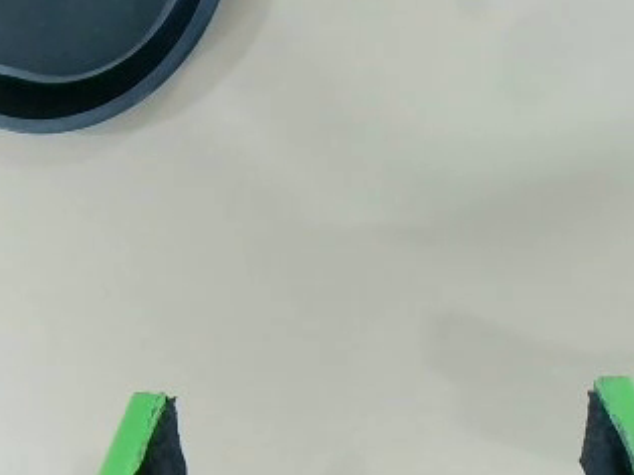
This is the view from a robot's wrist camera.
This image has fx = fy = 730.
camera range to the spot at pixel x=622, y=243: 21.6 cm
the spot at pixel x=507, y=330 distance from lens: 22.6 cm
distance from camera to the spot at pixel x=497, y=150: 21.1 cm
